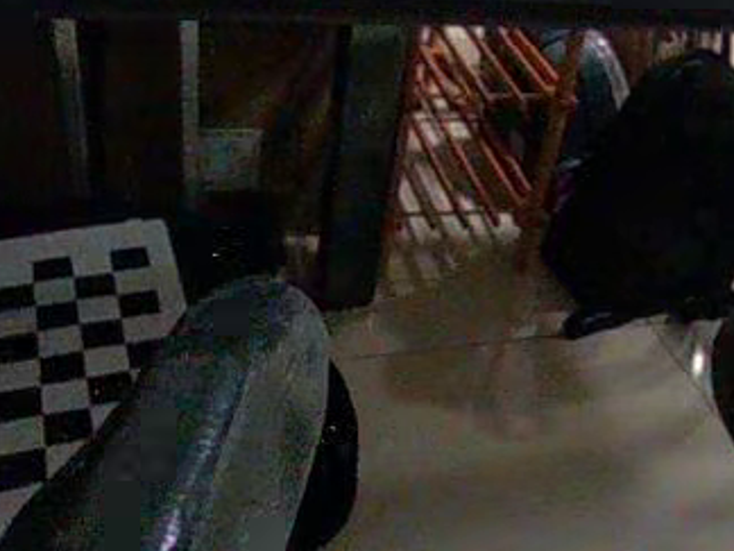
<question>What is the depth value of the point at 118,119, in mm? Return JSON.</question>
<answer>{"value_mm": 1123}</answer>
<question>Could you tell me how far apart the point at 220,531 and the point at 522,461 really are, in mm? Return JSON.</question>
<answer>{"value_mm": 980}</answer>
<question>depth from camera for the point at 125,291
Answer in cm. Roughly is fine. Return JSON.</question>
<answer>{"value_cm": 83}</answer>
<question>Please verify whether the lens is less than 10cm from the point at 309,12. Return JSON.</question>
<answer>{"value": false}</answer>
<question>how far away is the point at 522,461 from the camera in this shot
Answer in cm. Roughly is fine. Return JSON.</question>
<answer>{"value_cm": 101}</answer>
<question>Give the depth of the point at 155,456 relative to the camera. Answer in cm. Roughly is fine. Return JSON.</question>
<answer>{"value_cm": 7}</answer>
